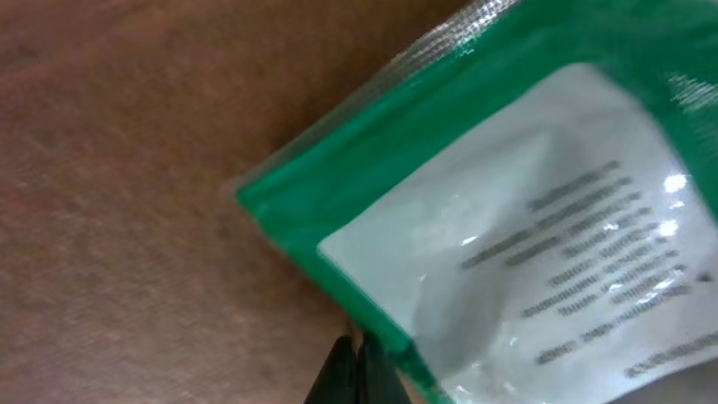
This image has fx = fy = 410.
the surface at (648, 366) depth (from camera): 10.5 centimeters
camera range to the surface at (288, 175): 9.2 centimeters
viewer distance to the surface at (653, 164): 9.8 centimeters
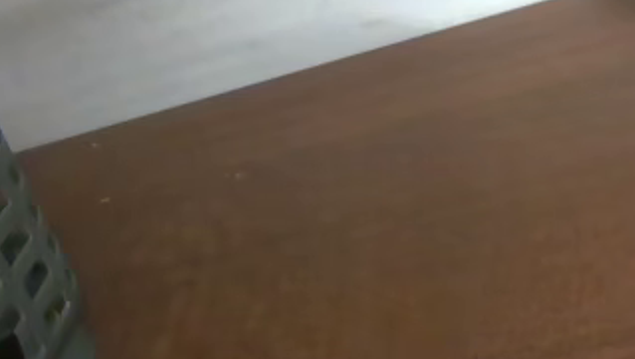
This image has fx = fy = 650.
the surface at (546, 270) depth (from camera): 32.0 centimeters
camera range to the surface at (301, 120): 54.8 centimeters
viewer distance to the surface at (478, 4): 58.5 centimeters
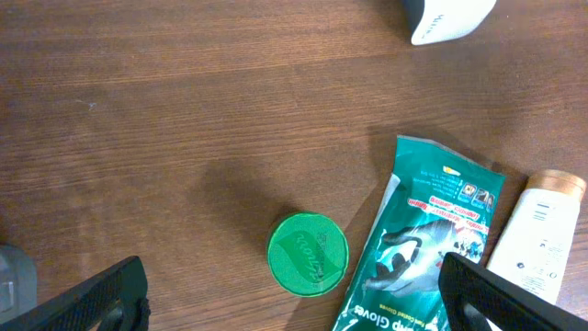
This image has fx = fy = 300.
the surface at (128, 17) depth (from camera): 34.5 centimeters
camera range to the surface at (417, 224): 31.0 centimeters
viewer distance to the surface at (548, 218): 31.1 centimeters
